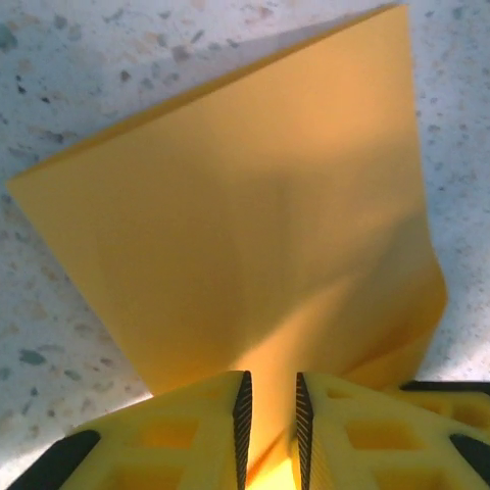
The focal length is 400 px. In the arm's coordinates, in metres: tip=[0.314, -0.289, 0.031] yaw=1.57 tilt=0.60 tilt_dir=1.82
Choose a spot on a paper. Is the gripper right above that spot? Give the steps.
Paper: pixel (238, 229)
Where the gripper would land: (244, 359)
Error right in the image: about -0.001 m
Error up in the image: about 0.036 m
Image right, in the arm's axes = (cos(yaw), sin(yaw)) = (cos(1.57), sin(1.57)) = (0.001, 1.000)
Image up, in the arm's axes = (-sin(yaw), cos(yaw)) = (-1.000, 0.001)
Move = error right * image right + error up * image up = -0.001 * (0.001, 1.000) + 0.036 * (-1.000, 0.001) = (-0.036, -0.001) m
New position = tip + move = (0.314, -0.289) + (-0.036, -0.001) = (0.278, -0.290) m
Distance to move = sqrt((-0.036)^2 + (-0.001)^2) = 0.036 m
Lined up (within 0.02 m)? 0.036 >= 0.02, so no
